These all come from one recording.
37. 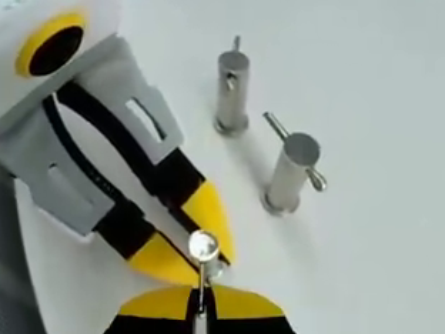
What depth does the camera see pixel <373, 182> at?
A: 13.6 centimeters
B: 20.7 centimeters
B
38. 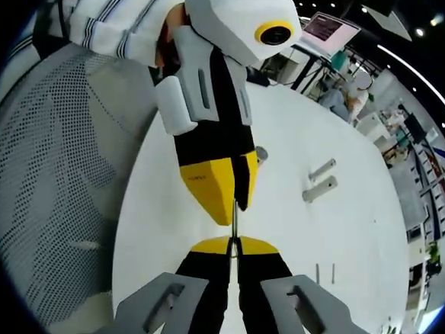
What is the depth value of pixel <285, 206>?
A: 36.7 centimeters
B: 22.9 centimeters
B
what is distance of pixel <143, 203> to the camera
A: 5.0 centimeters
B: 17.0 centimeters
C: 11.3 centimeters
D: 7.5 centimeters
B
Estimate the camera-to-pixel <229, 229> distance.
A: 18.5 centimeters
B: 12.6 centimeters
A
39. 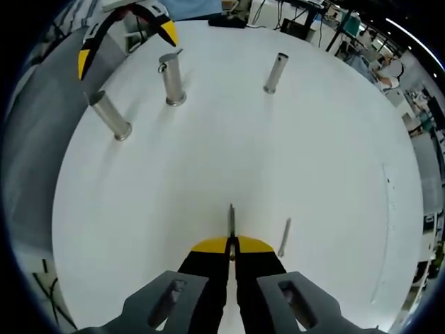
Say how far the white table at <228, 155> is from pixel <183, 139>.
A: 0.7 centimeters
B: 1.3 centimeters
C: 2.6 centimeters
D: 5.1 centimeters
D
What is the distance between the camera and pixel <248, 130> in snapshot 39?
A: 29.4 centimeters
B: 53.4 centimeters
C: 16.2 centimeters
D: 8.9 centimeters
C
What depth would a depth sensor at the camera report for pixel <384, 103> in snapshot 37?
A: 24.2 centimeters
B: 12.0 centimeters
A
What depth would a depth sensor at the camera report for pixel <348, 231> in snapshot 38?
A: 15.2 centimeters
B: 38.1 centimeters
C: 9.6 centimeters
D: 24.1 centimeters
D
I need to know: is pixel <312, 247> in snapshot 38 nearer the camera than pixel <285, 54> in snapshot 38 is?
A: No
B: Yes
B
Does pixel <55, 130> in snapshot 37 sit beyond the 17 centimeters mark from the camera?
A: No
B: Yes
A
